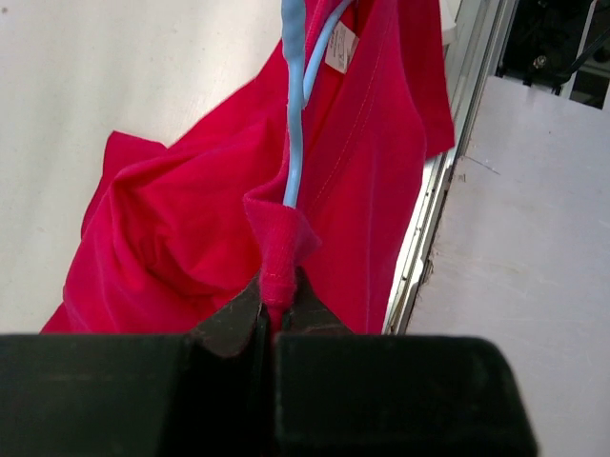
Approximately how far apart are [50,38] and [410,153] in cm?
43.5

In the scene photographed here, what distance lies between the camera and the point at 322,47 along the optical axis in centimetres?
15.4

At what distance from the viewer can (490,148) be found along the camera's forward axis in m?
0.380

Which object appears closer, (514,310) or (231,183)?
(231,183)

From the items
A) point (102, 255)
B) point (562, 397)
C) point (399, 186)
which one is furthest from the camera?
point (562, 397)

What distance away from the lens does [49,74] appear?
16.12 inches

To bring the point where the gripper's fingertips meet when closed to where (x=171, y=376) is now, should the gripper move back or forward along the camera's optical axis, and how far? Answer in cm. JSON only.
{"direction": "back", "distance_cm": 11.1}

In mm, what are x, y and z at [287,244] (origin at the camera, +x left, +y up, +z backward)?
(3, -4, -109)

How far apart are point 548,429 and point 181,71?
1.707 ft

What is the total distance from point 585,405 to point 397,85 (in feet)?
1.224

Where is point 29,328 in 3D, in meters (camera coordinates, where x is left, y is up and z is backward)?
(0.281, -0.101, -0.387)

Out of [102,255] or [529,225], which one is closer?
[102,255]

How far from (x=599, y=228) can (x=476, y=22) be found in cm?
24.8

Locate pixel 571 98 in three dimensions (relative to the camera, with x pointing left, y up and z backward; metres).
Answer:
(-0.284, 0.139, -0.383)

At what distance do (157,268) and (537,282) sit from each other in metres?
0.358

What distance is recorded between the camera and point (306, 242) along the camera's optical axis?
0.124 metres

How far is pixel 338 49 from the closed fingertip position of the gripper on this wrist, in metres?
0.100

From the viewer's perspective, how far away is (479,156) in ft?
1.245

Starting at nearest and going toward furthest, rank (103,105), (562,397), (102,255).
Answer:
1. (102,255)
2. (562,397)
3. (103,105)

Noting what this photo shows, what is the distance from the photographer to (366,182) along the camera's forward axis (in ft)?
0.568

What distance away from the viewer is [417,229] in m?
0.378

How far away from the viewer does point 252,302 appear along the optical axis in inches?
4.05

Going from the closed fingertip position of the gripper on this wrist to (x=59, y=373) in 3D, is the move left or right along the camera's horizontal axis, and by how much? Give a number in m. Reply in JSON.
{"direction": "left", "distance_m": 0.016}

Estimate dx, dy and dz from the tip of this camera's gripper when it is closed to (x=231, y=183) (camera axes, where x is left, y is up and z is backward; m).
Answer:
(0.050, 0.058, -0.164)

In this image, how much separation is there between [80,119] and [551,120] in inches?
19.63

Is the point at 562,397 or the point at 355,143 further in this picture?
the point at 562,397

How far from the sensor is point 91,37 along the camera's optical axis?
41.1cm
